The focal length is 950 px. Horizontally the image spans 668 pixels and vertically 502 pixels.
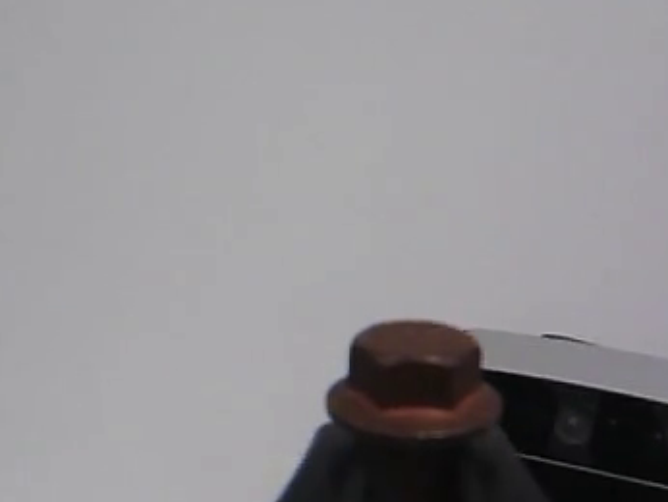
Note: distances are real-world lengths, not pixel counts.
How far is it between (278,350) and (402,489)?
1.699 ft

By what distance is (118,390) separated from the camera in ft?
2.114

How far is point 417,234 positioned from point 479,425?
18.89 inches

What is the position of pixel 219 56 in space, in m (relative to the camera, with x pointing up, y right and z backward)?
(0.117, -0.069, -0.574)

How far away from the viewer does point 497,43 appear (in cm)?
54.4

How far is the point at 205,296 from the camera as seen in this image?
61.7 centimetres

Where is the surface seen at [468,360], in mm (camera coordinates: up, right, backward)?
(-12, 15, -108)

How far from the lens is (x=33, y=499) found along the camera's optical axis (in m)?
0.675

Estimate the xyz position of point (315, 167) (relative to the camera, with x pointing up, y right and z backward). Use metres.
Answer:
(0.051, -0.011, -0.583)

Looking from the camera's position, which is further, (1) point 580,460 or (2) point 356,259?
(2) point 356,259

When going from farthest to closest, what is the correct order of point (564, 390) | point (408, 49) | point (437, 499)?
point (408, 49), point (564, 390), point (437, 499)

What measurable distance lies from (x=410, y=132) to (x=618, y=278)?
154mm

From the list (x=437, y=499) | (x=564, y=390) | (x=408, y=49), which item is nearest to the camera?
(x=437, y=499)

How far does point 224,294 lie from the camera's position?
24.20 inches

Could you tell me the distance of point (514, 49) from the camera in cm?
54.3

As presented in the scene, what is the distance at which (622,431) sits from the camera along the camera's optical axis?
22.8 cm

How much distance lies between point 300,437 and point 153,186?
188 millimetres

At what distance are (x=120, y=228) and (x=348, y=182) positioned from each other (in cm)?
15.0

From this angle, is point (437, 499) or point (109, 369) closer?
point (437, 499)

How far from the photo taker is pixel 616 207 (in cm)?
55.7

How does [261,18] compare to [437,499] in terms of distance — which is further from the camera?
[261,18]

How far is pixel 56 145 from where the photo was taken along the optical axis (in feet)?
1.992

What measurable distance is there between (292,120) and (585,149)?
176 mm
